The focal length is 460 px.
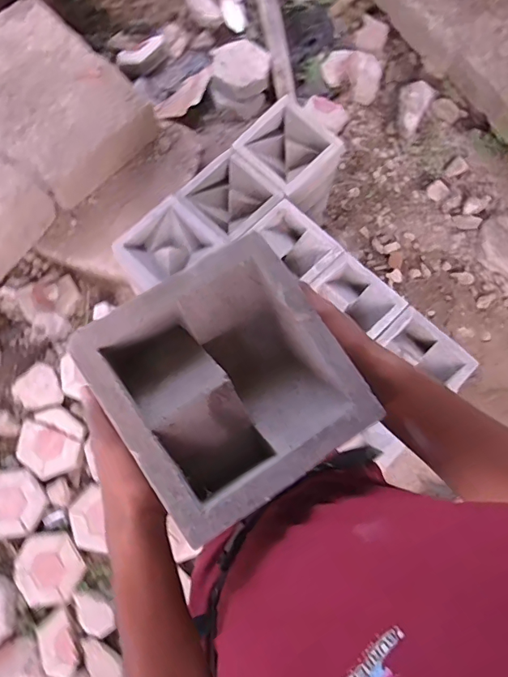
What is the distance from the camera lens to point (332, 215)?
172.4cm

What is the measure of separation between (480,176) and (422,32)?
1.607 ft

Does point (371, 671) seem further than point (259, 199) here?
No

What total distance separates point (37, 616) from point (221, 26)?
2.164 meters

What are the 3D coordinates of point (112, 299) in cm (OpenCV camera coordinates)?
(-51.5, -13.2, 165.7)

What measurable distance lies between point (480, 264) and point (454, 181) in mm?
307

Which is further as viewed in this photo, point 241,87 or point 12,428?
point 241,87

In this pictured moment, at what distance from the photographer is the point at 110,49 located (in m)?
1.938

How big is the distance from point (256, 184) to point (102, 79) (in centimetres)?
69.9

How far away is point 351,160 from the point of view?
5.719 feet

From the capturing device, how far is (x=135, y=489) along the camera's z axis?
361mm

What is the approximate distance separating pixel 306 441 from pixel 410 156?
163.3cm

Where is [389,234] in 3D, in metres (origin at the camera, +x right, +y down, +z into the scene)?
(0.467, -0.351, 1.701)

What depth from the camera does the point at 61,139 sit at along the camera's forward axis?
148.5 cm

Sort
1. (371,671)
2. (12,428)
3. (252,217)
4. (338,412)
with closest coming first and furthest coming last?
(371,671), (338,412), (252,217), (12,428)

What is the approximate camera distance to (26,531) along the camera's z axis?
4.332ft

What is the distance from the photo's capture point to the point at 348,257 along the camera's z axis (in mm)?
1129

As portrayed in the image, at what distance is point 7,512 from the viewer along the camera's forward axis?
1.338 meters

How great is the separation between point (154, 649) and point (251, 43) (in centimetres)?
188.1

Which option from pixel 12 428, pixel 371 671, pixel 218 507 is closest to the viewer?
pixel 371 671

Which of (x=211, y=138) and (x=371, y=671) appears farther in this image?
(x=211, y=138)

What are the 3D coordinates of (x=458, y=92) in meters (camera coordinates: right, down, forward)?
(0.665, -0.795, 1.669)

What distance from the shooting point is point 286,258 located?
3.841ft
